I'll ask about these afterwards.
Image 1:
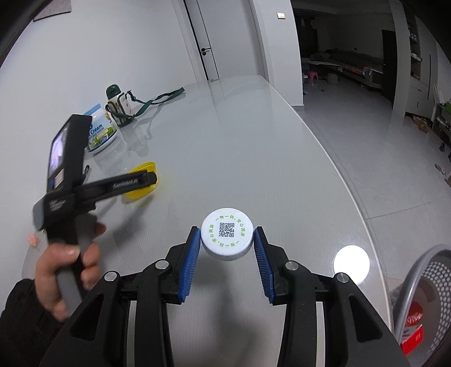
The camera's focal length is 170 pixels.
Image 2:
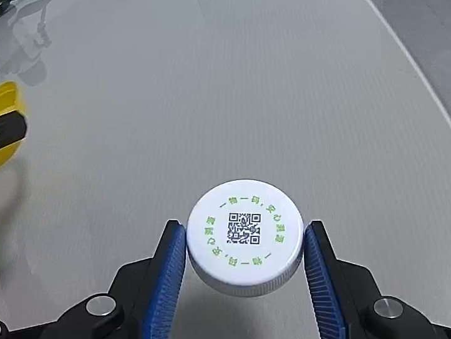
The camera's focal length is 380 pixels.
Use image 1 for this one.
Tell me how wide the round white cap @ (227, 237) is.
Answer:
0.036m
